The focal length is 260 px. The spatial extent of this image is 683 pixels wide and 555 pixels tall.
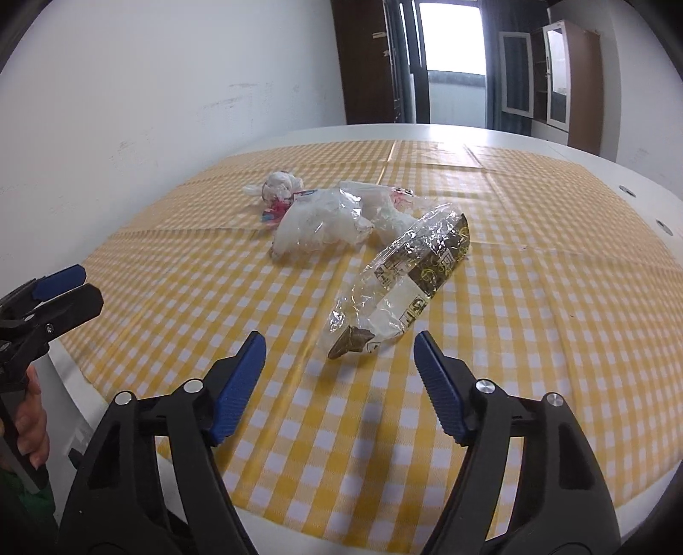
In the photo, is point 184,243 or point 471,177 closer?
point 184,243

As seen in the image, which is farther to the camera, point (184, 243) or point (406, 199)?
point (184, 243)

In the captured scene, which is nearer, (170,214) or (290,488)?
(290,488)

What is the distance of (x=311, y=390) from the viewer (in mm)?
150

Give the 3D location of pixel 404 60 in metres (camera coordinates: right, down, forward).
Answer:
(0.758, -2.424, 2.235)

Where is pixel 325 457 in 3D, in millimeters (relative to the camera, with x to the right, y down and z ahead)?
(-7, 101, 115)

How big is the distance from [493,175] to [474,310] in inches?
13.87

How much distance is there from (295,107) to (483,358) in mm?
1566

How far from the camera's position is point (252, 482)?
0.103 metres

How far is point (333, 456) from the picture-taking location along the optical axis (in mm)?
115

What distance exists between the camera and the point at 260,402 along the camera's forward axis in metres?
0.146

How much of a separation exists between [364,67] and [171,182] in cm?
196.8

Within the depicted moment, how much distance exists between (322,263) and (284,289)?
4.5 cm

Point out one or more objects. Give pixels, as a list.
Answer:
- green sleeve [16, 503]

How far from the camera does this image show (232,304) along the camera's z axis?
0.219 m

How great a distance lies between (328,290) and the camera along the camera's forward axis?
0.219 metres

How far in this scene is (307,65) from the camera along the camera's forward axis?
4.306 feet

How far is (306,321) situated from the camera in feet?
0.639
